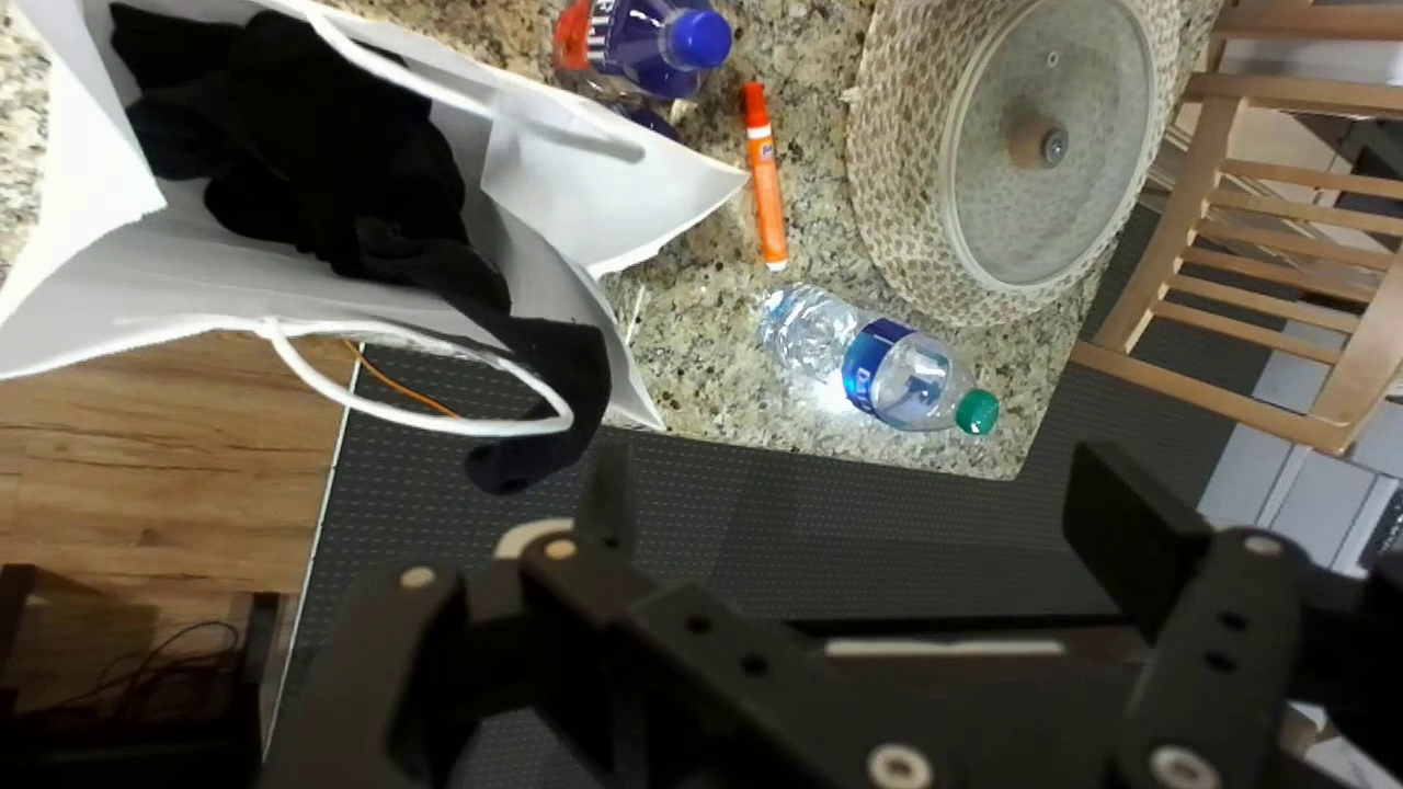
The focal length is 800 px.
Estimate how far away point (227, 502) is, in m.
1.410
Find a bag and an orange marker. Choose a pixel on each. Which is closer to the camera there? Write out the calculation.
Bag: pixel (162, 297), depth ~ 25.3 cm
Orange marker: pixel (757, 118), depth ~ 53.6 cm
Comparison: 25.3 < 53.6
Closer: bag
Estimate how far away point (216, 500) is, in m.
1.400
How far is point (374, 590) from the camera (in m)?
0.104
